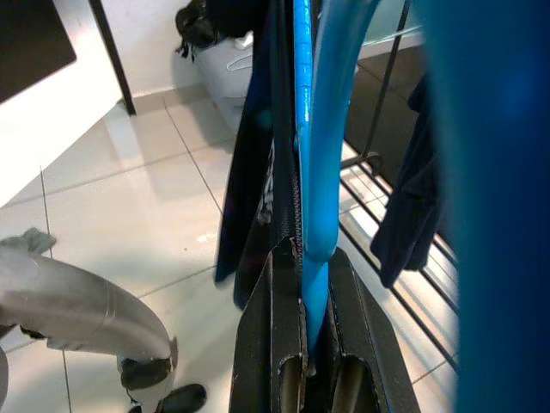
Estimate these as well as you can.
please estimate depth for the point at [46, 270]
Answer in centimetres.
Answer: It's about 40.8 centimetres away.
Estimate depth: the point at [101, 334]. Answer in centimetres.
Answer: Approximately 46.2 centimetres.
What distance separates the point at [293, 258] from the point at [101, 334], in centimetres?
Answer: Just about 47.7 centimetres.
Relative to the point at [293, 258], how far back does the point at [396, 268] sit, in centimetres?
Answer: 66.7 centimetres behind.
Next, the distance between the point at [46, 270] and the point at [396, 268]. Answer in centimetres.
Answer: About 63.9 centimetres.
Can you tell how far the point at [15, 311] is from the camera, in centimetres?
Answer: 38.0 centimetres, roughly.
